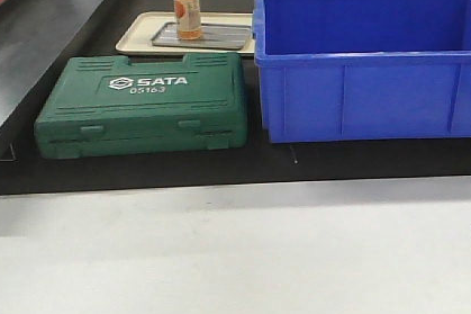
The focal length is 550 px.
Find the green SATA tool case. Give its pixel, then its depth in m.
(99, 105), 0.953 m
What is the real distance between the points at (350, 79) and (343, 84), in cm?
1.5
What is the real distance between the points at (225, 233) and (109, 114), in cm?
28.3
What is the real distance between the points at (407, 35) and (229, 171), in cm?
53.1
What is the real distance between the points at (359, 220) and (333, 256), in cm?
8.8
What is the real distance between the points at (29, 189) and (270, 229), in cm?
41.3
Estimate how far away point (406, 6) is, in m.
1.193
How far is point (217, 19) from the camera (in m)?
1.506
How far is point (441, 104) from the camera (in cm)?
94.6
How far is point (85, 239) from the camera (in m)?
0.824
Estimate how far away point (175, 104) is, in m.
0.959
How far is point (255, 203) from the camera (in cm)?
89.4
